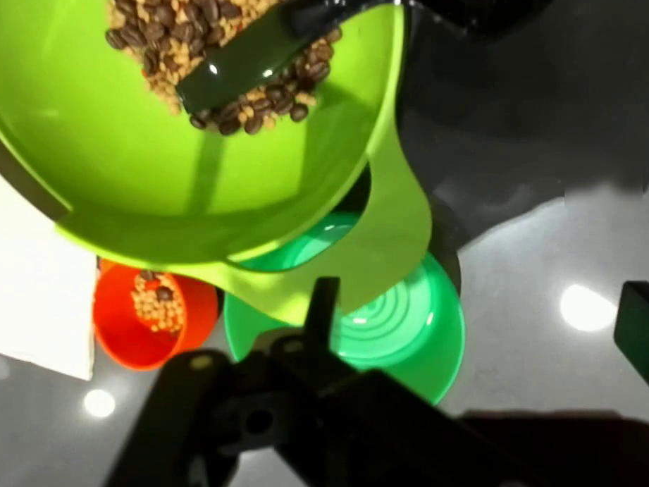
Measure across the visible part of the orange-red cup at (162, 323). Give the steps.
Real size: about 6.8 cm
Opposite edges: (92, 308), (209, 334)
Size in the image = sqrt((209 - 92)^2 + (334 - 308)^2) = 120 px
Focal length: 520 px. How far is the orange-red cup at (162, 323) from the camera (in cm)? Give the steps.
Depth = focal length * real size / size in the image = 520 * 6.8 / 120 = 29.5 cm
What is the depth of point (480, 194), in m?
0.271
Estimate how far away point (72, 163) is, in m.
0.230
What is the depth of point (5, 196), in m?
0.316
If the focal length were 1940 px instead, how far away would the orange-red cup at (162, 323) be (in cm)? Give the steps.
Depth = focal length * real size / size in the image = 1940 * 6.8 / 120 = 109.9 cm
